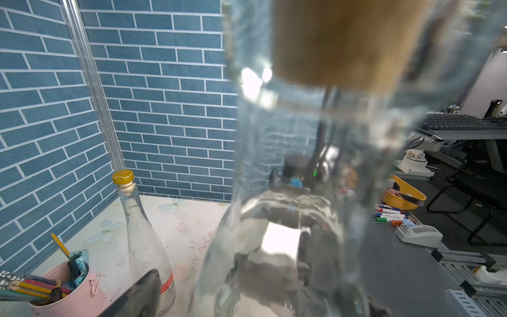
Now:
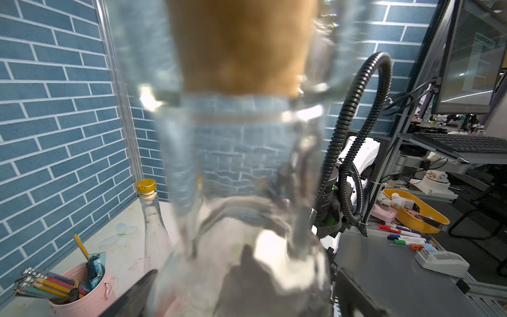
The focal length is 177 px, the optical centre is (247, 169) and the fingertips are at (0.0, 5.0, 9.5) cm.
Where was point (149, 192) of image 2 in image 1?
[126, 183]
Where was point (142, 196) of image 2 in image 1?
[120, 188]
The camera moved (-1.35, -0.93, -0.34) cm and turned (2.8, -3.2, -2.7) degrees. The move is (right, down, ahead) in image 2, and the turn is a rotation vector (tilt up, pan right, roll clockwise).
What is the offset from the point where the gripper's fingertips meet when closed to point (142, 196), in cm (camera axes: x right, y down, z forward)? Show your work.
Match in image 1: (120, 188)
Lens distortion: small
Without the rotation = (120, 188) rotated by (-2.8, 3.2, 2.7) degrees = (133, 190)
Shift in x = 133 - 142 = -9 px, too small to triangulate
Estimated depth ~ 29.5 cm
Right of the camera ~ -17.4 cm
Down from the camera ~ 4.1 cm
Offset = (right, down, depth) - fingertips = (-17.4, 4.1, 29.5) - (0.0, 5.0, 9.5) = (-17.4, -0.9, 20.0) cm
Is that point where the fingertips would close? no
